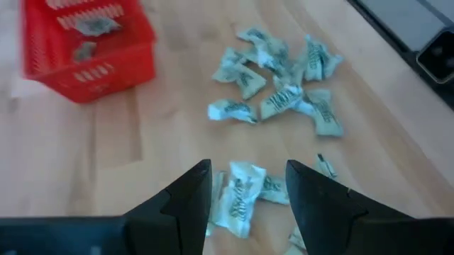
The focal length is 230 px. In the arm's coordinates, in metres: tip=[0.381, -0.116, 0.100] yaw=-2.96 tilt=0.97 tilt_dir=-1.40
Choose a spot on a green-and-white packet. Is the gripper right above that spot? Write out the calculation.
Green-and-white packet: pixel (242, 191)
Going straight down, the gripper lands at: (241, 214)
Gap right in the picture ≈ 0.001 m
Gap up in the picture ≈ 0.014 m
Picture right, in the arm's axes = (cos(yaw), sin(yaw)) = (cos(-2.96), sin(-2.96)) = (-0.984, -0.181)
Picture up, in the arm's axes = (-sin(yaw), cos(yaw)) = (0.181, -0.984)
Move = gap right · picture right + gap up · picture up = 0.001 · (-0.984, -0.181) + 0.014 · (0.181, -0.984) = (0.002, -0.014) m
Goal = tip + move = (0.381, -0.116) + (0.002, -0.014) = (0.383, -0.130) m
Distance to move = √(0.002² + (-0.014)²) = 0.014 m
Lined up (within 0.02 m)? 0.014 < 0.02, so yes
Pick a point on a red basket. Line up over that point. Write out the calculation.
Red basket: pixel (118, 68)
Going straight down, the gripper lands at: (241, 214)
Gap right in the picture ≈ -0.116 m
Gap up in the picture ≈ 0.128 m
Picture right, in the arm's axes = (cos(yaw), sin(yaw)) = (cos(-2.96), sin(-2.96)) = (-0.984, -0.181)
Picture up, in the arm's axes = (-sin(yaw), cos(yaw)) = (0.181, -0.984)
Move = gap right · picture right + gap up · picture up = -0.116 · (-0.984, -0.181) + 0.128 · (0.181, -0.984) = (0.137, -0.105) m
Goal = tip + move = (0.381, -0.116) + (0.137, -0.105) = (0.518, -0.221) m
Distance to move = √(0.137² + (-0.105)²) = 0.173 m
Lined up to begin with (within 0.02 m)? 0.173 ≥ 0.02, so no
